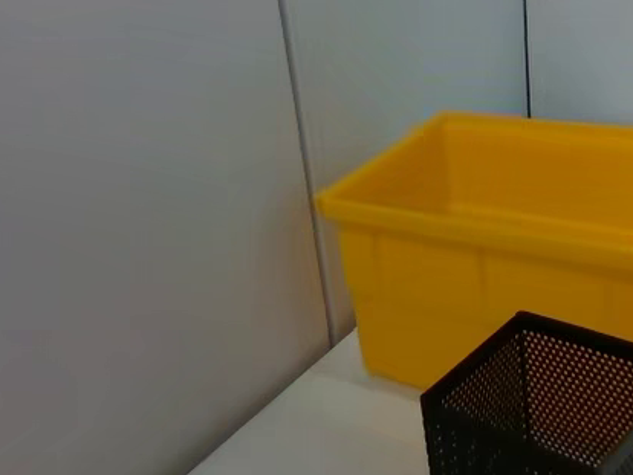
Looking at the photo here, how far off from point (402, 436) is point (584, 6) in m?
0.495

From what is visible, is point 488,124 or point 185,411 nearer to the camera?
point 185,411

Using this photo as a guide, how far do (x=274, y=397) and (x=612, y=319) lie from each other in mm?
213

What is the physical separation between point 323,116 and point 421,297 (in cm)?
13.4

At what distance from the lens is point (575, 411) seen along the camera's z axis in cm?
38.5

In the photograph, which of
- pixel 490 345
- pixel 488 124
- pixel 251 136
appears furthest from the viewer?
pixel 488 124

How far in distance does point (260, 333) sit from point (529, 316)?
193mm

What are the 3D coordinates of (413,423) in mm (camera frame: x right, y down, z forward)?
(52, 100, 504)

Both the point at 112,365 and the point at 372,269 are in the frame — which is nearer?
the point at 112,365

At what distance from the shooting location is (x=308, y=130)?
1.775 ft

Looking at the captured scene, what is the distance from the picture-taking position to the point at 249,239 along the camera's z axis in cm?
51.0

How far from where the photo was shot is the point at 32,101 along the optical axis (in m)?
0.377

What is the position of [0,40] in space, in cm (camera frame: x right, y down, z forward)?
(-12.2, -7.7, 36.1)

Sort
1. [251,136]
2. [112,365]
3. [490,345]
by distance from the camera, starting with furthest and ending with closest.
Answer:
[251,136] > [112,365] > [490,345]

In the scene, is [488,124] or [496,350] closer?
[496,350]

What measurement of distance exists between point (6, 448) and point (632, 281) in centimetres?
27.6

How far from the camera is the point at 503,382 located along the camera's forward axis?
1.264 ft

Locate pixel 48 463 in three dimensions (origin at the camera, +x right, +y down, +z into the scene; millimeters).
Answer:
(-119, 100, 417)

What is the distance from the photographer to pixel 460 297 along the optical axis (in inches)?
18.47

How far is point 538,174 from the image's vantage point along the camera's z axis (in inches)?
21.81

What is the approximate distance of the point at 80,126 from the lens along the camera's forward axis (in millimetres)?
400

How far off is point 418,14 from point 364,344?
25.5 centimetres

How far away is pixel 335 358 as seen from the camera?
1.872 ft
